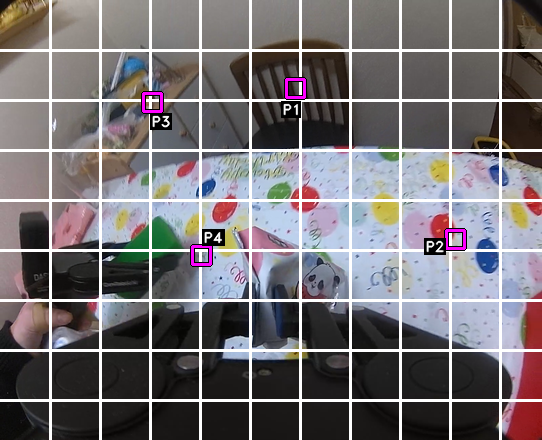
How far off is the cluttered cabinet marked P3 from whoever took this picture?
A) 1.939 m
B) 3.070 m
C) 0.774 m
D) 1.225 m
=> C
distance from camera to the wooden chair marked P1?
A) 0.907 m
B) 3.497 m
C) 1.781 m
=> A
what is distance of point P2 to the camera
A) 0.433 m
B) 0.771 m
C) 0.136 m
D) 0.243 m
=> D
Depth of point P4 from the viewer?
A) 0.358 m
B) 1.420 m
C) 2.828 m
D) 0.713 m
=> A
